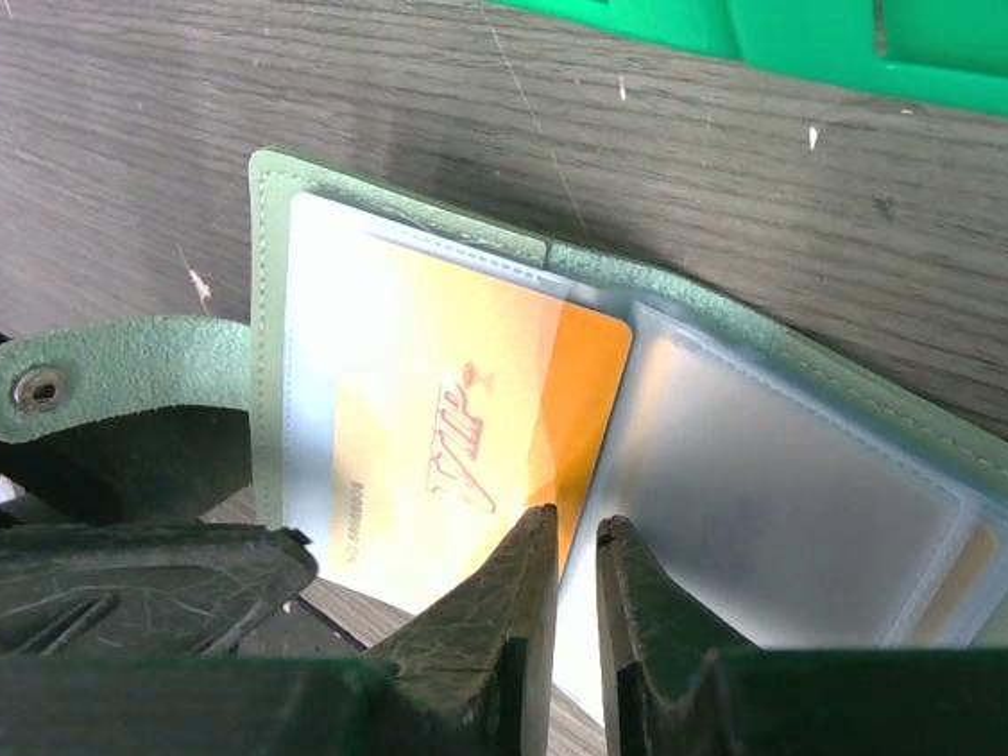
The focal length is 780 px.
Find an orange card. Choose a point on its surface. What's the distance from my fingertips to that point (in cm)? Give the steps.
Where the fingertips would meet: pixel (574, 533), depth ~ 14.9 cm
Orange card: pixel (480, 362), depth ~ 14.4 cm
Forward = object depth - fingertip depth = 14.4 - 14.9 = -0.5 cm
Right of the fingertips ~ -1.7 cm
Down from the fingertips ~ -3.2 cm
Straight-line distance = sqrt(forward**2 + right**2 + down**2) = sqrt((-0.5)**2 + (-1.7)**2 + (-3.2)**2) = 3.7 cm
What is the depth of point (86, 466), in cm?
18.6
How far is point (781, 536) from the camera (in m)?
0.132
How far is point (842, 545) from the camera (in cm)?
12.7
